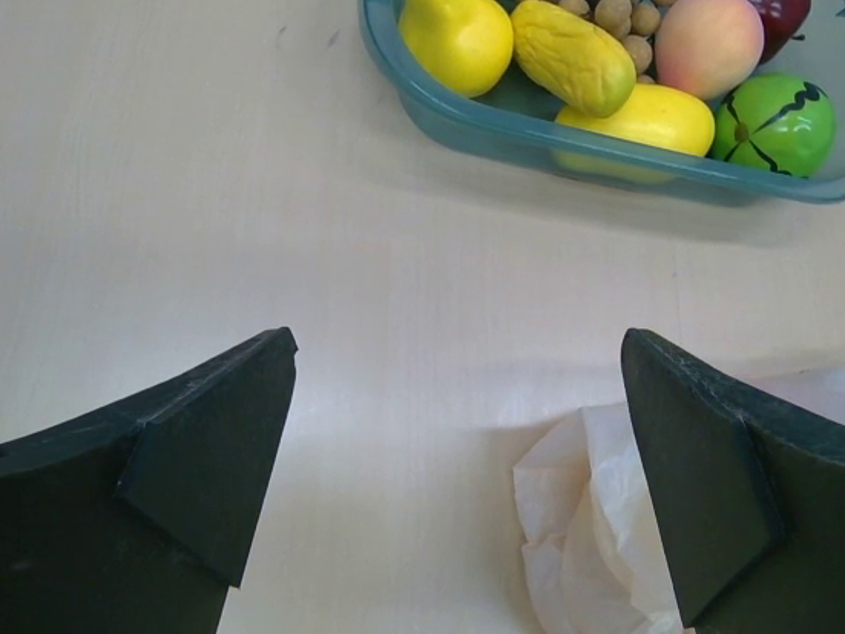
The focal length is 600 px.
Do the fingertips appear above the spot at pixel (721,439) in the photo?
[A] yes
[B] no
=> A
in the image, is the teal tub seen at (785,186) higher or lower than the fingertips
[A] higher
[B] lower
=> A
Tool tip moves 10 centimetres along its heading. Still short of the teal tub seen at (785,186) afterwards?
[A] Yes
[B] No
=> A
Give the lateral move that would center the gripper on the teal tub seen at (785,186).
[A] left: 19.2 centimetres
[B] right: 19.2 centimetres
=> B
